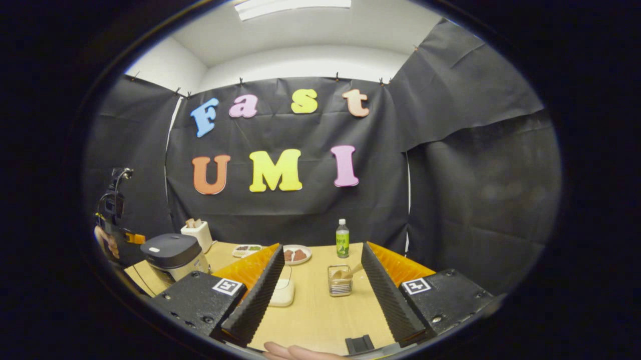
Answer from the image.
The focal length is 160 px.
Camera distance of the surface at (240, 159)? 99.4 cm.
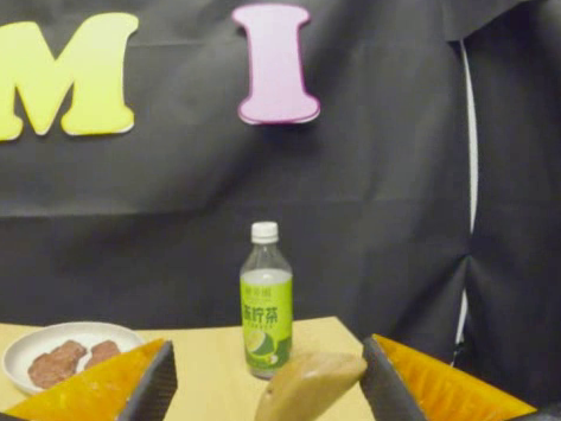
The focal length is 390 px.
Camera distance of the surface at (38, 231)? 64.2 cm.
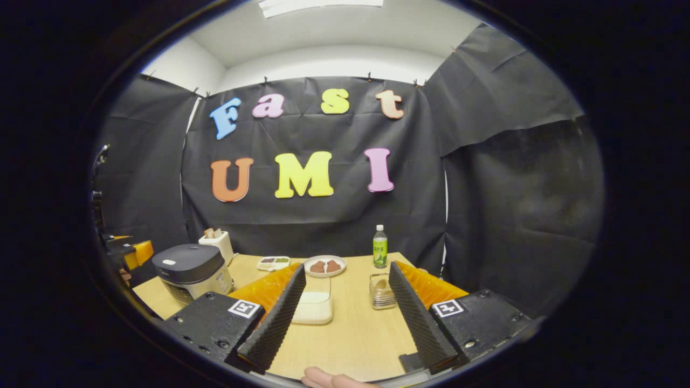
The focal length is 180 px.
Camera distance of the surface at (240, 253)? 92.6 cm.
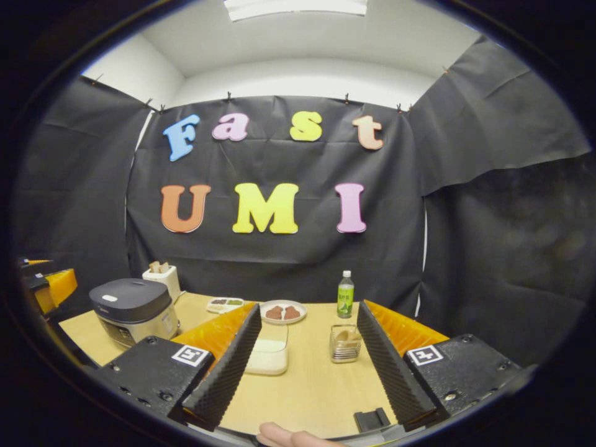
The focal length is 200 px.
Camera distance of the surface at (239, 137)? 105.7 cm.
